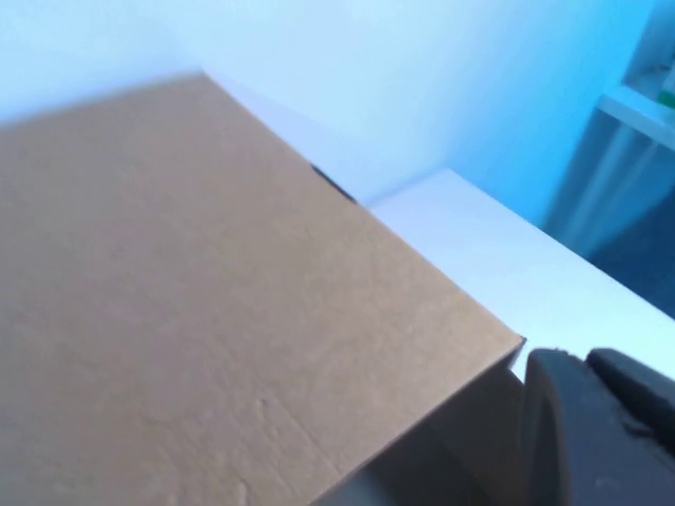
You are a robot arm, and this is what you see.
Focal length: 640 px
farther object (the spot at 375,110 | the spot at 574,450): the spot at 375,110
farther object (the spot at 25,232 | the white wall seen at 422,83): the white wall seen at 422,83
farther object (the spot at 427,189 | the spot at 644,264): the spot at 644,264
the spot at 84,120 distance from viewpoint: 44.7 cm
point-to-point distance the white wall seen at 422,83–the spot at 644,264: 94.6 cm
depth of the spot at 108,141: 43.3 cm
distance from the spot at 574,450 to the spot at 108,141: 41.0 cm
